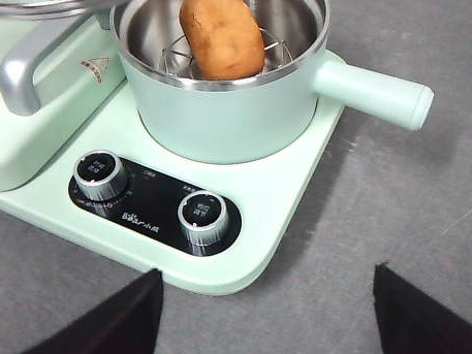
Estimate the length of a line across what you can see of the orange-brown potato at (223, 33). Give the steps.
Physical span ~ 5.2 cm
Edge pixels: (190, 46), (255, 21)
Apparent span = sqrt((255 - 190)**2 + (46 - 21)**2) = 70 px
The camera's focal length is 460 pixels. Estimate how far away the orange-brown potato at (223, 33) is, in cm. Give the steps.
Distance from the camera = focal length * physical span / apparent span = 460 * 5.2 / 70 = 34.2 cm
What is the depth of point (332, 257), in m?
0.375
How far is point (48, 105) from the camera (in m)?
0.351
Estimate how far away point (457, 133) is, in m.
0.452
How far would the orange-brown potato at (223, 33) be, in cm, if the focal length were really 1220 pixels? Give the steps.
Distance from the camera = focal length * physical span / apparent span = 1220 * 5.2 / 70 = 90.6 cm
